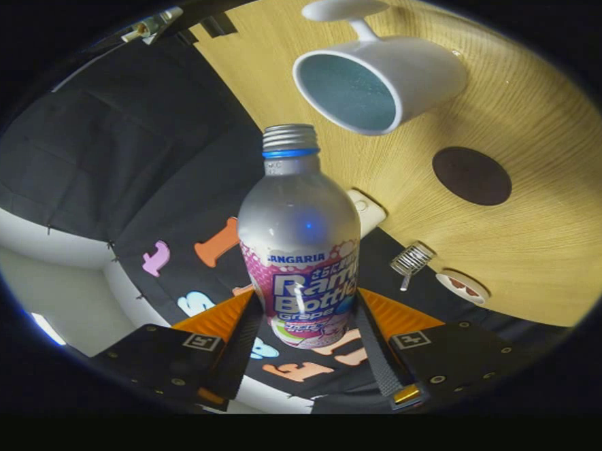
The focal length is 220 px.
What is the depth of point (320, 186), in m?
0.10
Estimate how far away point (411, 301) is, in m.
0.61
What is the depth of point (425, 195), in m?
0.23
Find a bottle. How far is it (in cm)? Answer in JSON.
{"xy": [298, 224], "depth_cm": 8.7}
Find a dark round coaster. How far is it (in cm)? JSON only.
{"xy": [468, 171], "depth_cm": 14.3}
